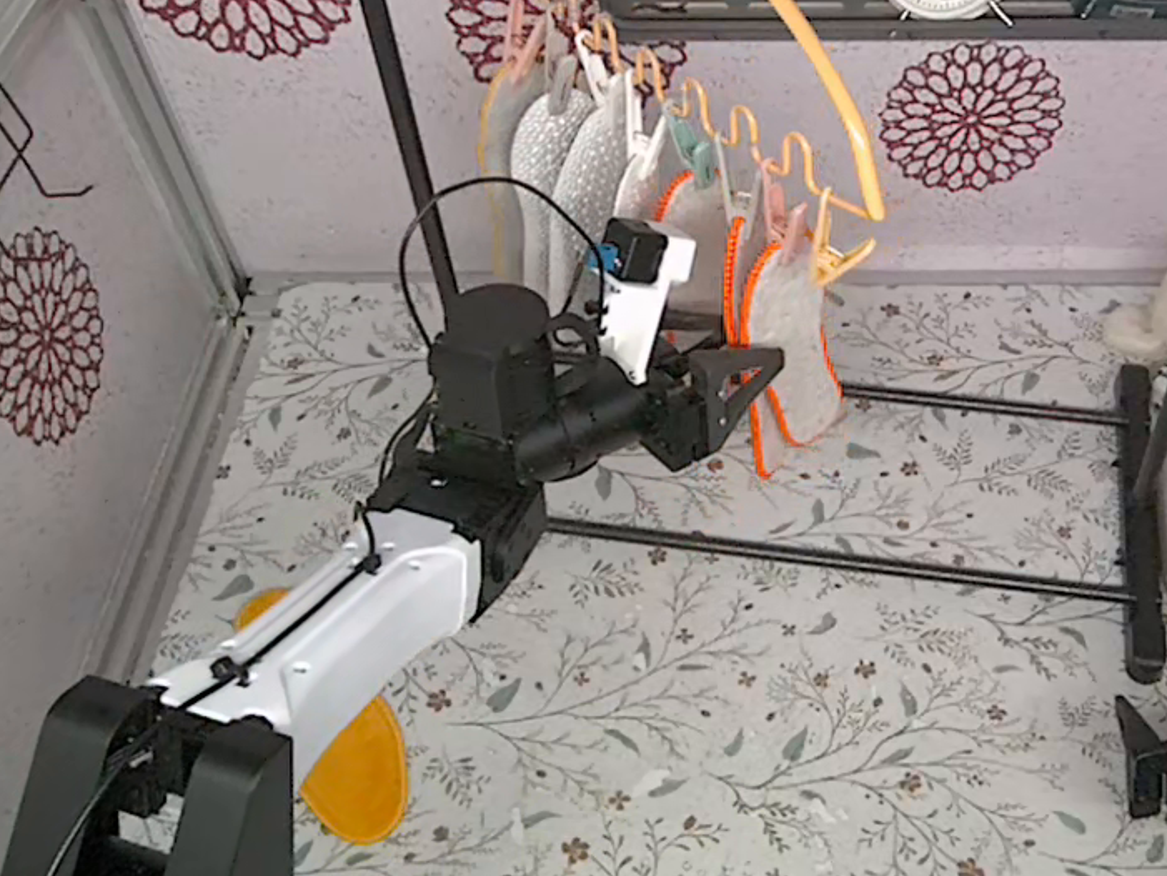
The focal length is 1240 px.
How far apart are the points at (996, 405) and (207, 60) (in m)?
0.760
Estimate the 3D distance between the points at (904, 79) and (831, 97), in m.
0.500
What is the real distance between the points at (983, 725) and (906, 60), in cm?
57.5
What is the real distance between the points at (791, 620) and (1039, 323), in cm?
41.0
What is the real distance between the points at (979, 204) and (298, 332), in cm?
67.7
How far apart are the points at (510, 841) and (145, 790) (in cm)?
42.4
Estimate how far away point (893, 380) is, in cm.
116.8
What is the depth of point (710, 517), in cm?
106.7
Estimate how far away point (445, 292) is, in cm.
96.6
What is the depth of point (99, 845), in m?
0.489
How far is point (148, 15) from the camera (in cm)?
104.5
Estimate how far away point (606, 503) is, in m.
1.074
